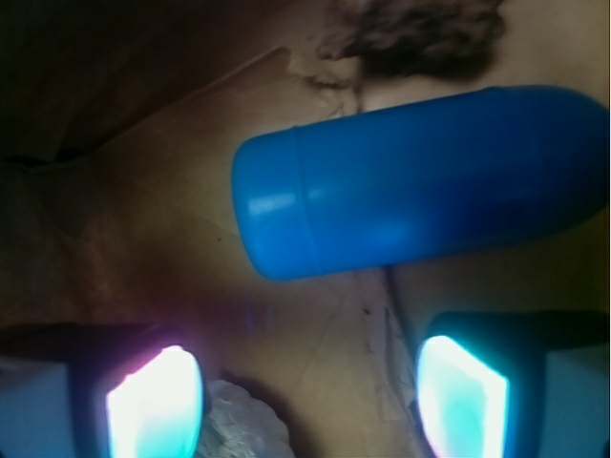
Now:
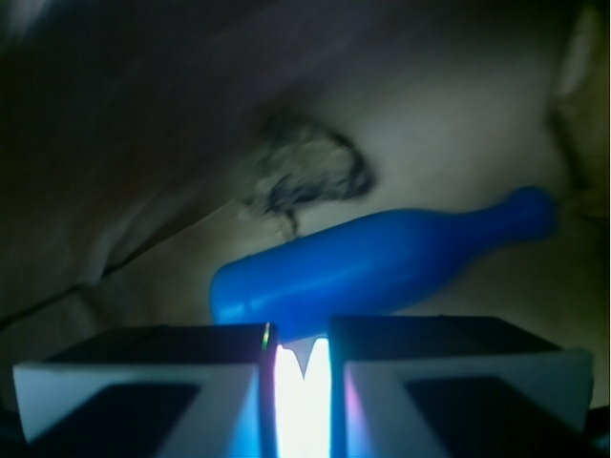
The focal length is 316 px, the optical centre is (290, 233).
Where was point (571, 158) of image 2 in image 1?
out of view
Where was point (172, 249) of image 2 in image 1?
[203, 117]
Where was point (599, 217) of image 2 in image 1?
out of view
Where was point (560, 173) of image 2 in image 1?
out of view
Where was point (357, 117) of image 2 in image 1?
out of view
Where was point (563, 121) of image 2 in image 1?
out of view
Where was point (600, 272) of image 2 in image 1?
out of view
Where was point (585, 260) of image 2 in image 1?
out of view
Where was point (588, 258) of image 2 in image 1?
out of view
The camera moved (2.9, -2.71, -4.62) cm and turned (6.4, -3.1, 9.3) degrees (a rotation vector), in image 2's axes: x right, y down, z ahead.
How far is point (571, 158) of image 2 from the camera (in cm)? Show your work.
Same point in image 1: out of view, so can't triangulate
Estimated depth ~ 9.1 cm
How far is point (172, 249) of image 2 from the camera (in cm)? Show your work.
Same point in image 1: (203, 117)
Lens distortion: small
With the camera's turn undone = (203, 117) rotated by (-6.4, 3.1, -9.3) degrees = (210, 170)
Shift in y = 170 - 249 = -79 px
Pixels from centre = 170 - 233 = -63 px
Depth = (focal length * move down - pixels from centre * move ahead) / shift = (316 * (-2.71) - (-63) * (-4.62)) / (-79) = (-856.36 - 291.06) / (-79) = -1147.42 / (-79) = 14.5 cm
